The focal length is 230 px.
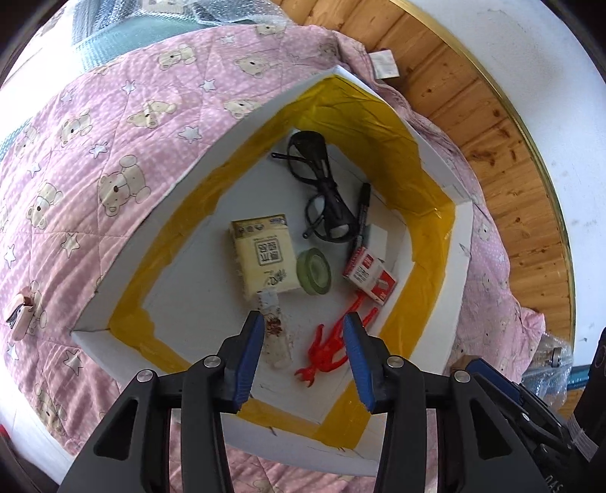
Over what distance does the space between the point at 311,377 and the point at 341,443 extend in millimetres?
77

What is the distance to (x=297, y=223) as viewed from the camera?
0.26m

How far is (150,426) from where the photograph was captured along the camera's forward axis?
0.04 meters

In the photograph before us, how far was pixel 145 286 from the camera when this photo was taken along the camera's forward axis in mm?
150

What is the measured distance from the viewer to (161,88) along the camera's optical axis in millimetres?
219

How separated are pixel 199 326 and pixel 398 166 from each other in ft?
0.94

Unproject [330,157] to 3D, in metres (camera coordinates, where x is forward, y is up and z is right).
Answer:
(0.293, 0.135, 0.037)

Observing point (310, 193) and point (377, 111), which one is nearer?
point (377, 111)

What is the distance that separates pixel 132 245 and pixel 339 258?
0.22 metres

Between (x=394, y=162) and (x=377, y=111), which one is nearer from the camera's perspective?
(x=377, y=111)

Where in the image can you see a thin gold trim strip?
(522,126)

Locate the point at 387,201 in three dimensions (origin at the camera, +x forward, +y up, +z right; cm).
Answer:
(31.5, 8.0, 12.2)

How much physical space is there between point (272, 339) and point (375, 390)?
0.529 ft

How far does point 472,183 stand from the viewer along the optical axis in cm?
38.0

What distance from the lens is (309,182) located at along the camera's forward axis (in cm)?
26.7

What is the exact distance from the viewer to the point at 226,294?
213mm

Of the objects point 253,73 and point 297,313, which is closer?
point 297,313

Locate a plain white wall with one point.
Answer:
(511, 34)

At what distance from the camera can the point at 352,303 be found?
26.0cm
